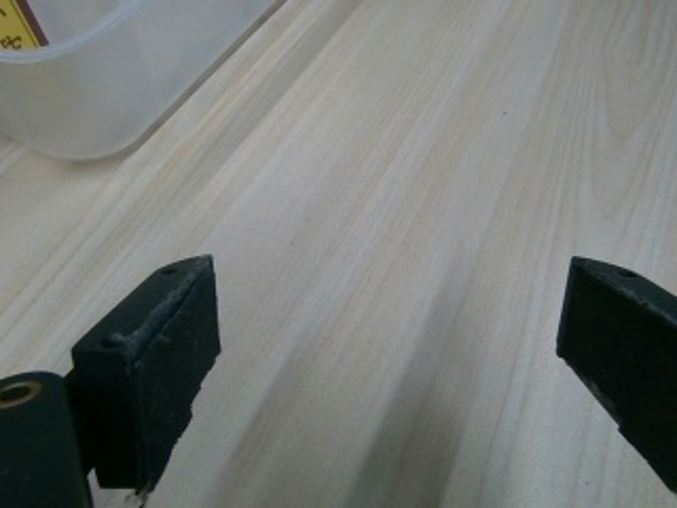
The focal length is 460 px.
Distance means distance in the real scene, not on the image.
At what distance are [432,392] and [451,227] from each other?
0.06 meters

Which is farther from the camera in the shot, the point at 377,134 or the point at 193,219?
the point at 377,134

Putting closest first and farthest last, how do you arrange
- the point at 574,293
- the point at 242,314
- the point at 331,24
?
1. the point at 574,293
2. the point at 242,314
3. the point at 331,24

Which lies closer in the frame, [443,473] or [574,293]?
[574,293]

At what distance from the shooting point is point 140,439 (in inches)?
2.50

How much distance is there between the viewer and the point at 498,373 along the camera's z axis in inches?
5.35

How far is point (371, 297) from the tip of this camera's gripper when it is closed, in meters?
0.03

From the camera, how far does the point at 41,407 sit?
5.8 centimetres

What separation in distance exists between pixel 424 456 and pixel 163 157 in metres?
0.13

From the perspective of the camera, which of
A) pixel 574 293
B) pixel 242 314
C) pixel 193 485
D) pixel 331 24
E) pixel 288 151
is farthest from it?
pixel 331 24

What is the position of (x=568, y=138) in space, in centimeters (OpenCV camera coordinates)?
(9.3, -4.7, 18.3)

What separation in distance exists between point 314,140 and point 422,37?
0.08 m

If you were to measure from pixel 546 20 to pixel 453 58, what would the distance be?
0.06 metres

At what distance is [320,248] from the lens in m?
0.15

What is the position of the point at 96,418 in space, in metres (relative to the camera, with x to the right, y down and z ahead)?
(-0.033, 0.023, 0.063)

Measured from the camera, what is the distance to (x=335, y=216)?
0.16 meters

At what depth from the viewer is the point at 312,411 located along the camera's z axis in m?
0.13

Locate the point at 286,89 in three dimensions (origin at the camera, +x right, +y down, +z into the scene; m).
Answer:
(-0.021, -0.067, 0.187)

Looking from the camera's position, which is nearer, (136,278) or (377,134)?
(136,278)

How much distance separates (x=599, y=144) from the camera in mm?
183

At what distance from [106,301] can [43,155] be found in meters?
0.07

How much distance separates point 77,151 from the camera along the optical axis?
0.491ft

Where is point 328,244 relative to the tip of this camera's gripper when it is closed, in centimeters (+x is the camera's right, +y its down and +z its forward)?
(-1.5, -1.1, 4.0)

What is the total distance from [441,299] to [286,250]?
0.172ft

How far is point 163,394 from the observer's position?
0.07 m

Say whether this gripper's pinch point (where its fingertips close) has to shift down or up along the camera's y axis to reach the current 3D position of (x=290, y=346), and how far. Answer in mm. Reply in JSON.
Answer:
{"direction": "down", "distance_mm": 20}

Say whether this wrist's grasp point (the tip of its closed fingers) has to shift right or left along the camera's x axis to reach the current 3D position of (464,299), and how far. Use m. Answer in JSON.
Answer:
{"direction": "right", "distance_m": 0.028}
